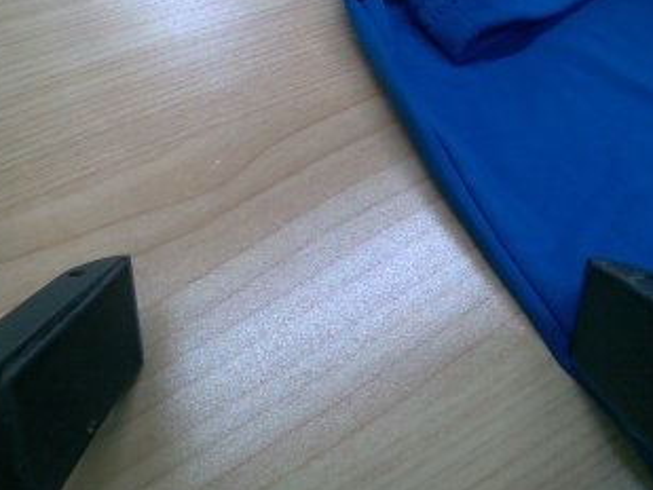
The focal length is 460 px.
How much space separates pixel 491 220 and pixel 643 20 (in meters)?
0.098

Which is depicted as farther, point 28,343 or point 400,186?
point 400,186

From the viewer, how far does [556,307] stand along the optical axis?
0.104 meters

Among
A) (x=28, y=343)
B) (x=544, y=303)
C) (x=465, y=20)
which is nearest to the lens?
(x=28, y=343)

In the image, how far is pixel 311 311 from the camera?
0.336 feet

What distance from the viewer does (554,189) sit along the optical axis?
0.119 meters

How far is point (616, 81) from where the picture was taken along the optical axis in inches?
5.36

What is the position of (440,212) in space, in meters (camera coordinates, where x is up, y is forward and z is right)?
(0.008, 0.115, 0.028)

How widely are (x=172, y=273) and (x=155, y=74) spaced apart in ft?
0.215

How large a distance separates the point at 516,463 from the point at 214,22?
0.482 ft

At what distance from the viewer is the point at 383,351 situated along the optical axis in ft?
0.324

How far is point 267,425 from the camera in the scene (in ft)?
0.300

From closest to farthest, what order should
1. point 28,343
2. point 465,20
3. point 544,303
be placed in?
1. point 28,343
2. point 544,303
3. point 465,20

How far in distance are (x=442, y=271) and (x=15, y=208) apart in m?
0.107

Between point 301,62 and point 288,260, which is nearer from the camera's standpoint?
point 288,260

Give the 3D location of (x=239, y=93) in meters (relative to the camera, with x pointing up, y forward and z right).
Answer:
(0.044, 0.131, -0.025)

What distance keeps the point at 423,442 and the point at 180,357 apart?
53 mm

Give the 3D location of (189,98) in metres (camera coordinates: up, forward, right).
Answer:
(0.042, 0.130, -0.039)

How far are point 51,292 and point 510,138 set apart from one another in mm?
114

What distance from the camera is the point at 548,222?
11.4cm

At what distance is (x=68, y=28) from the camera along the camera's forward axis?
0.467 feet

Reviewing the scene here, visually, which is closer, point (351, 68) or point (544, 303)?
point (544, 303)

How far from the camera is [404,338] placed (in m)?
0.100
